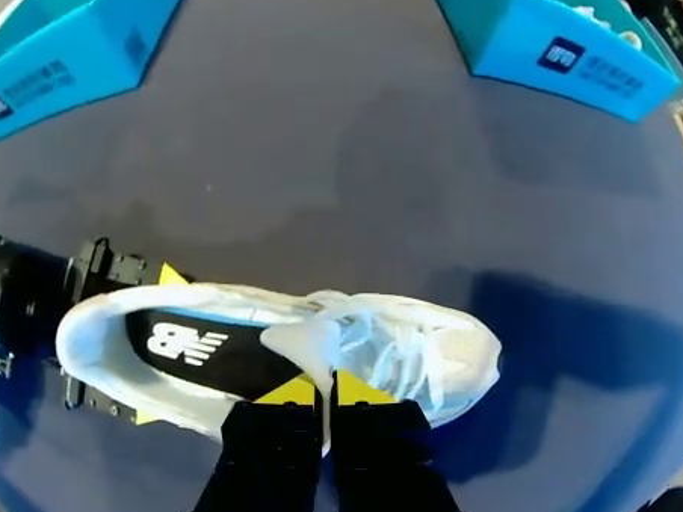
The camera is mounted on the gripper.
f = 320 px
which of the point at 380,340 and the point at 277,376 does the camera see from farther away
The point at 277,376
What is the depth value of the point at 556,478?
21.8 centimetres
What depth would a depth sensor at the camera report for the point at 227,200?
26.6 centimetres
